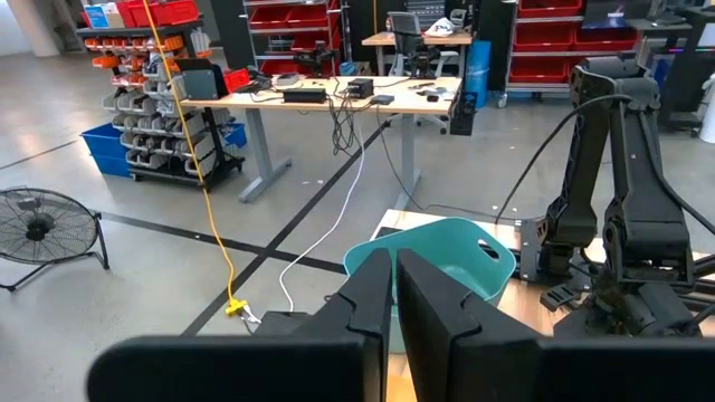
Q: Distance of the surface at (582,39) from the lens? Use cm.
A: 392.3 centimetres.
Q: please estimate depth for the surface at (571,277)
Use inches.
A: 27.7 inches.
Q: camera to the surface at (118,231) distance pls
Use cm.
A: 256.7 centimetres.
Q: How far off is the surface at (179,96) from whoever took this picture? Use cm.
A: 248.5 centimetres.
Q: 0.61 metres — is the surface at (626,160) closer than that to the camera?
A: Yes.
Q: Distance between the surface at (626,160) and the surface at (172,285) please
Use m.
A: 2.206 metres.
